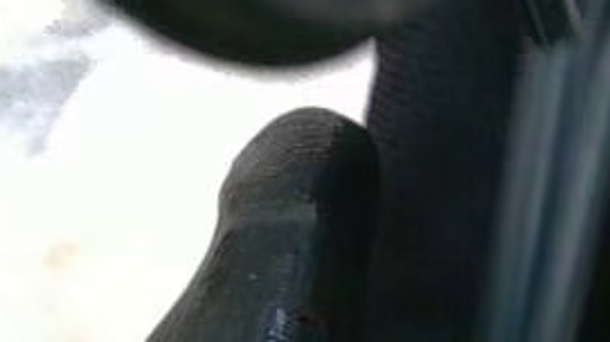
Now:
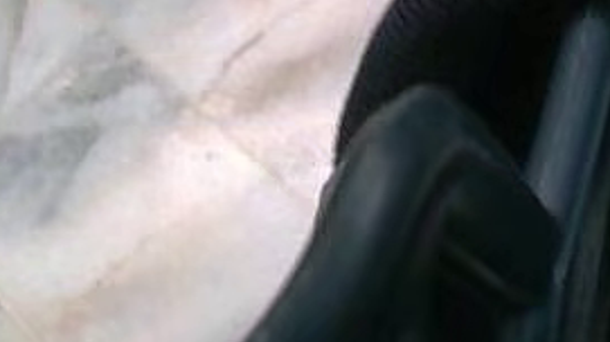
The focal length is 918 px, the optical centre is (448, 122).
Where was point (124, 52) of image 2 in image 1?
out of view
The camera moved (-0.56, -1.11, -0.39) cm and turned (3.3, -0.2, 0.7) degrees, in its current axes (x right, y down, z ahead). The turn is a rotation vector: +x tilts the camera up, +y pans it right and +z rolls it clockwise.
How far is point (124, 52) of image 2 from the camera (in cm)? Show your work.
In image 1: out of view, so can't triangulate
Estimated depth ~ 99.2 cm
